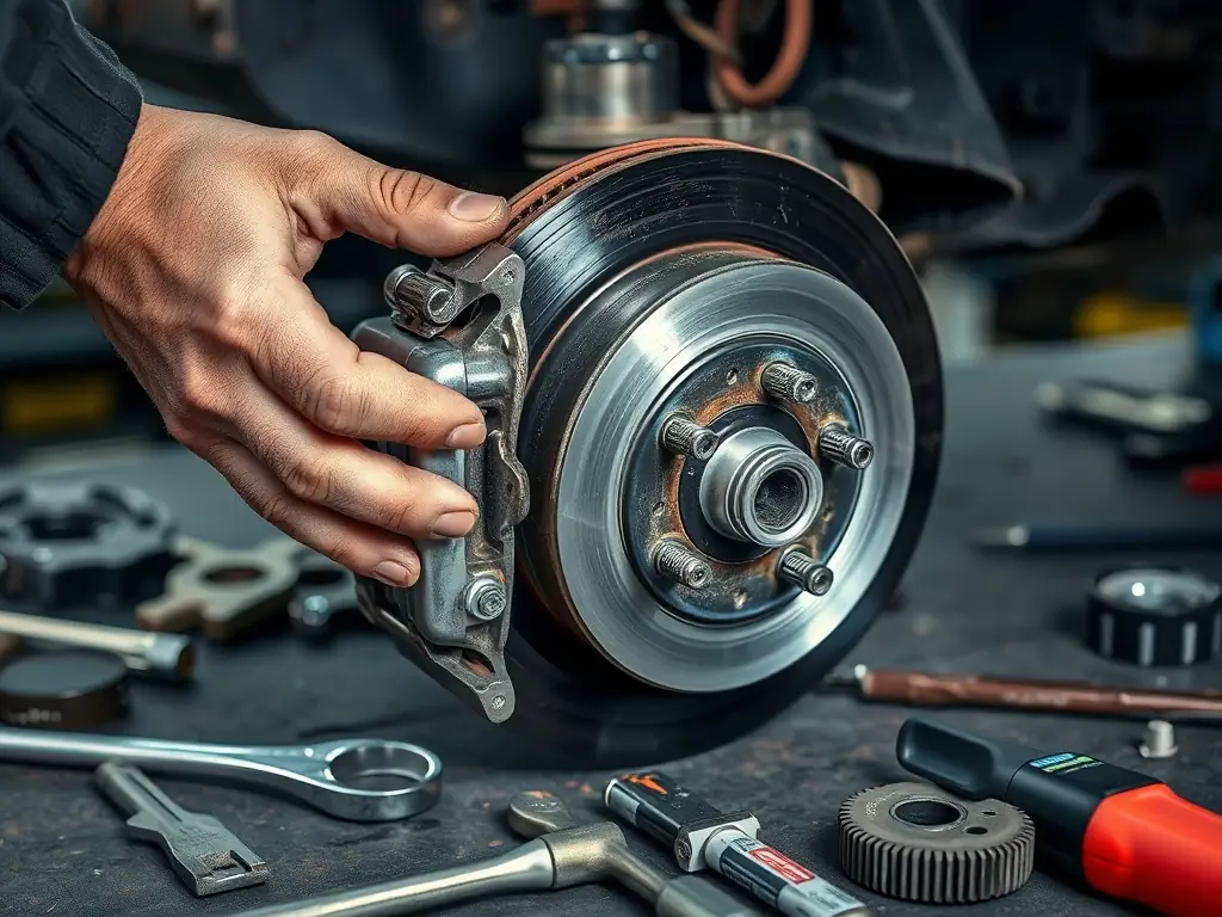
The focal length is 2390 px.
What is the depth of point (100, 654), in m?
1.157
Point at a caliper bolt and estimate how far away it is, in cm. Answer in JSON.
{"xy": [419, 296], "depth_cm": 93.5}
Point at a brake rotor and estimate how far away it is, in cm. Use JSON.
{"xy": [698, 350], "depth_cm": 97.2}
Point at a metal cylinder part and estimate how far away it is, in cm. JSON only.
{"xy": [610, 79], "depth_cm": 116.0}
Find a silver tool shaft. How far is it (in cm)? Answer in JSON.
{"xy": [181, 834], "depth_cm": 96.6}
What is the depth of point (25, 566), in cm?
127.2
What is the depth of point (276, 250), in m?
0.934
